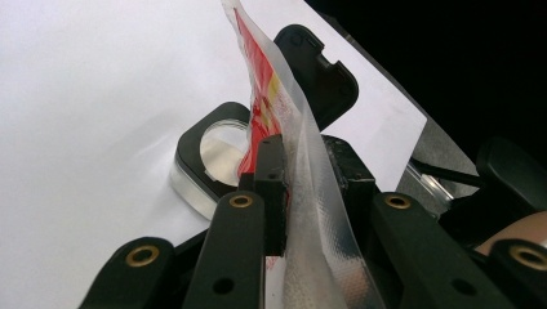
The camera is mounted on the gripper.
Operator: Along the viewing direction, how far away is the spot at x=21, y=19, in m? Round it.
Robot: 0.27 m
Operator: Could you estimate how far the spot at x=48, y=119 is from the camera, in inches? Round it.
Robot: 10 in
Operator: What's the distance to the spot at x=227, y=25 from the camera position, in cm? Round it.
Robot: 37 cm
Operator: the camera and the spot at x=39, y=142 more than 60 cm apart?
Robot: no
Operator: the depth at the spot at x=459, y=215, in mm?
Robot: 406 mm
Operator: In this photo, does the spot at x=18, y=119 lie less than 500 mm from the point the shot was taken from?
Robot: yes
